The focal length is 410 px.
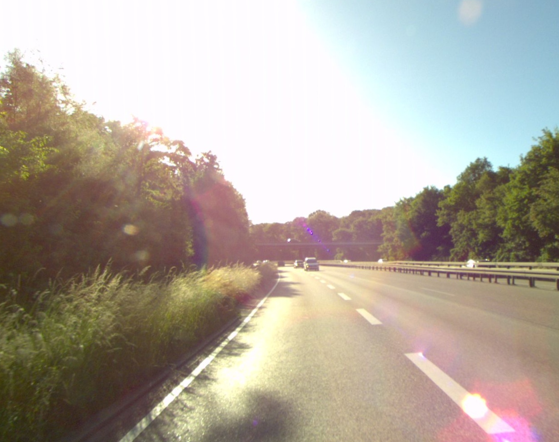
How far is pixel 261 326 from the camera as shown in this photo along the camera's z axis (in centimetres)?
1062

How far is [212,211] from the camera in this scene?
46267mm

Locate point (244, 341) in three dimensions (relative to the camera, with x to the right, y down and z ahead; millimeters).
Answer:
(-663, 2578, 8687)

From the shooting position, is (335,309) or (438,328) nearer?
(438,328)

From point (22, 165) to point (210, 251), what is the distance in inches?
902

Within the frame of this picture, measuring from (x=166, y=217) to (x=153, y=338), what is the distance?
51.7ft

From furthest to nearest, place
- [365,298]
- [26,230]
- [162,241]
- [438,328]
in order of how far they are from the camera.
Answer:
[162,241]
[365,298]
[26,230]
[438,328]

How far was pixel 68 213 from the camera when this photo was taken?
11.8 m

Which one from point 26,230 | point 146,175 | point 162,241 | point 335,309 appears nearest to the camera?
point 26,230

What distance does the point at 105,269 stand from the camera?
13860 mm

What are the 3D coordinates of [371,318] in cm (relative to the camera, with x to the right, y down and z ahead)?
(269, 276, 1115)

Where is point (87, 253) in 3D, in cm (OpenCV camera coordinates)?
(-560, 105, 1323)

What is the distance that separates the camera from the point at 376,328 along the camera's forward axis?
964cm

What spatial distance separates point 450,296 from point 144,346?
12.9 m

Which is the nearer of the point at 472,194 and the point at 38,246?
the point at 38,246

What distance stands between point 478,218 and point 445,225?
16.2 meters

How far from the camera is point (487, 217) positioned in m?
54.8

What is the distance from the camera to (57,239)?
1160 centimetres

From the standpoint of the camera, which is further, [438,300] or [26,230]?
[438,300]

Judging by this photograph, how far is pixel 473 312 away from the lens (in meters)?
10.9

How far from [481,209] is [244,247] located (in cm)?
3520

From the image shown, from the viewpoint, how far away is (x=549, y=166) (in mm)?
40352

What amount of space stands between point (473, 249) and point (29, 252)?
185ft
